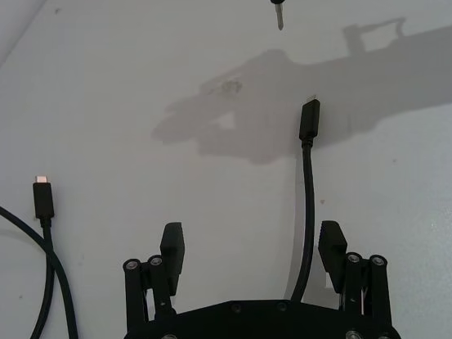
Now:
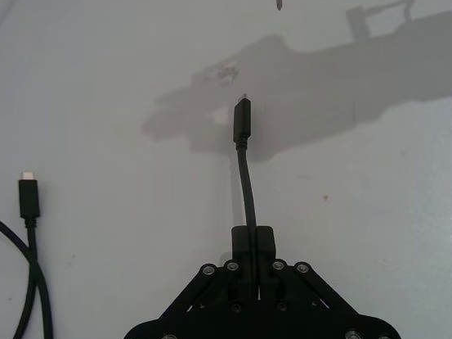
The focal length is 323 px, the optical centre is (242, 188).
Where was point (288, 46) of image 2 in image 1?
[289, 60]
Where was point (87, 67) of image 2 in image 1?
[100, 78]
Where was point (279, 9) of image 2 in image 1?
[280, 29]
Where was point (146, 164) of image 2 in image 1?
[155, 169]
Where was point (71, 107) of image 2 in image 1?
[84, 116]
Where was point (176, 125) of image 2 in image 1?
[183, 133]
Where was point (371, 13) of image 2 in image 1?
[367, 30]
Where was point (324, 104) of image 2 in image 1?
[323, 114]
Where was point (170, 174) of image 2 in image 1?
[177, 178]
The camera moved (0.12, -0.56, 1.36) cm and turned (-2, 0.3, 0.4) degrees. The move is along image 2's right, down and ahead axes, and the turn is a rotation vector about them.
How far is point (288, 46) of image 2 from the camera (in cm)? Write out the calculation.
Same point in image 1: (289, 60)
Lens distortion: small
With the camera's turn undone = (289, 60) rotated by (2, -0.3, -0.4) degrees = (287, 47)
Shift in x = 287 − 288 = -1 px, too small to triangulate
Depth ≈ 25.6 cm
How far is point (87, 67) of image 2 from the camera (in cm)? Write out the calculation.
Same point in image 1: (100, 78)
Lens distortion: small
With the camera's turn undone = (100, 78) rotated by (2, -0.3, -0.4) degrees = (95, 66)
Shift in x = 95 − 87 = 8 px, too small to triangulate
Depth ≈ 29.3 cm
